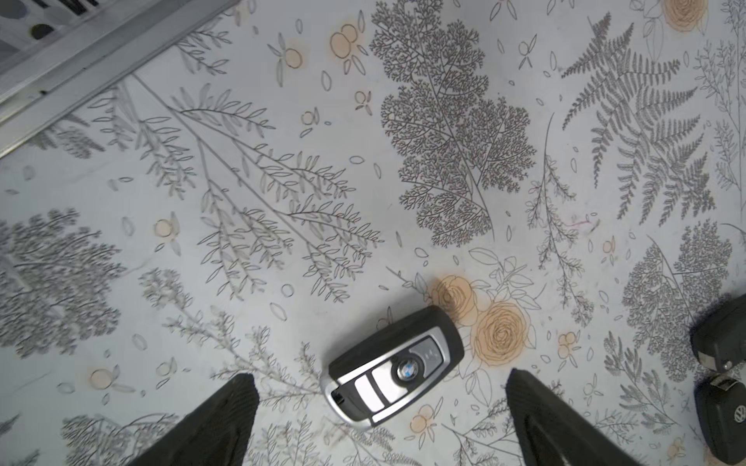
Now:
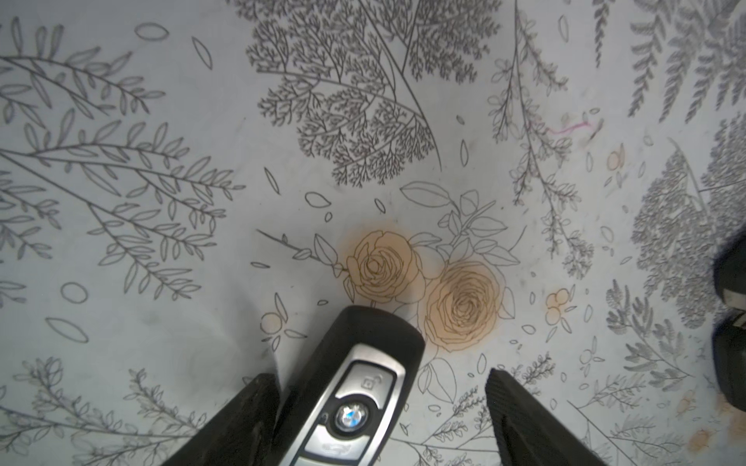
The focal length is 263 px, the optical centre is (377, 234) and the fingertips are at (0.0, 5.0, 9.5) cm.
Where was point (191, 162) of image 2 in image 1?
[360, 225]
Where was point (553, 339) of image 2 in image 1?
[563, 370]
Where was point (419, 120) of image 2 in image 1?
[483, 212]
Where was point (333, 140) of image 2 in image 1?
[434, 219]
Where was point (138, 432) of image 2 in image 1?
[295, 384]
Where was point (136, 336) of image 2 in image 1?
[310, 321]
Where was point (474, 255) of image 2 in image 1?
[510, 299]
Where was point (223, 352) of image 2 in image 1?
[353, 340]
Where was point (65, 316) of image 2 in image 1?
[279, 303]
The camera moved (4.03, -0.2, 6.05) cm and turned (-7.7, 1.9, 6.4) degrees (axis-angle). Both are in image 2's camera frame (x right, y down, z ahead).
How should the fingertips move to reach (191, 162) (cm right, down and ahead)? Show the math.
Same point in image 1: (360, 225)
Lens distortion: small
Corrected for the turn = (360, 225) rotated by (7.7, -1.9, -6.4) degrees = (348, 192)
Shift in x = 348 − 191 = 157 px
Pixels from centre = 348 − 377 = -29 px
Depth = (focal length × move right − pixels from centre × move ahead) ÷ shift = (263 × 4.03 − (-29) × 6.05) ÷ 157 = (1059.89 − (-175.45)) ÷ 157 = 1235.34 ÷ 157 = 7.9 cm
Right of the camera = (x − centre x) × depth ÷ focal length = (191 − 377) × 7.9 ÷ 263 = -5.6 cm
Down from the camera = (y − centre y) × depth ÷ focal length = (162 − 234) × 7.9 ÷ 263 = -2.2 cm
From the fingertips = (right, down, depth) − fingertips = (-5.6, -2.2, 7.9) − (0.0, 5.0, 9.5) = (-5.6, -7.2, -1.6) cm
Between the fingers? no
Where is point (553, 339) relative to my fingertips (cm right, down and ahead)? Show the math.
Same point in image 1: (563, 370)
Lens distortion: small, but non-square pixels can throw off triangulation
Depth by eye ≈ 13.1 cm
Right of the camera ≈ 8.8 cm
Down from the camera ≈ 4.9 cm
From the fingertips = (right, down, depth) − fingertips = (8.8, 4.9, 13.1) − (0.0, 5.0, 9.5) = (8.8, -0.1, 3.6) cm
Between the fingers? no
